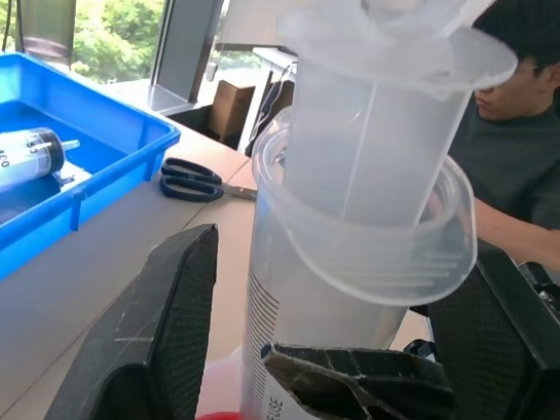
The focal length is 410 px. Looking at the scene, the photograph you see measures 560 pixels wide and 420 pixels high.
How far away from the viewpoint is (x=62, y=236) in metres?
0.35

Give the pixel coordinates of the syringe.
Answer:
(360, 265)

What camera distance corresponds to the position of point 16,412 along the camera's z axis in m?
0.23

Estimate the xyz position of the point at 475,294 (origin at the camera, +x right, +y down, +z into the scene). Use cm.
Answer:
(3.5, 1.5, 7.3)

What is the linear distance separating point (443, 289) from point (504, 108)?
0.91 m

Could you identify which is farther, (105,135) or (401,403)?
(105,135)

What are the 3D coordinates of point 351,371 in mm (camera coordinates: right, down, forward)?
(13, 30, 75)

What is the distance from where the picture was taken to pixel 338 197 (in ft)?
0.23

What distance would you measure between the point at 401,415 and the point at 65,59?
2.060 feet

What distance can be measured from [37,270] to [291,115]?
31.4 centimetres

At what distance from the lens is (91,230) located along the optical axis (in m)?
0.37

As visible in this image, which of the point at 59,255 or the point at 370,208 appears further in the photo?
the point at 59,255

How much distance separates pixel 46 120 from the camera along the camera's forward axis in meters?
0.51

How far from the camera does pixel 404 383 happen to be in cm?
7.8

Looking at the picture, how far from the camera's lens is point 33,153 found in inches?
14.93

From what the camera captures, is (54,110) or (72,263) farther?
(54,110)

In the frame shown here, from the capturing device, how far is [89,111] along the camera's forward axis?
511 millimetres
